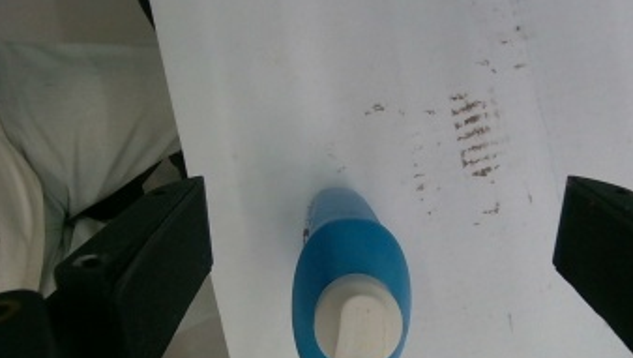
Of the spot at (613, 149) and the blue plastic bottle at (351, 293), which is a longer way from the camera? the spot at (613, 149)
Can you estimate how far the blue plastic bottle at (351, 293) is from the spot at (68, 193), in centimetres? 46.2 cm
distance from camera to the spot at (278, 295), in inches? 13.5 in
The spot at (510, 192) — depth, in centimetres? 33.5 cm
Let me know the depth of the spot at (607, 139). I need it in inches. 13.1 in
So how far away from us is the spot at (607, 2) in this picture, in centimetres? 32.7 cm
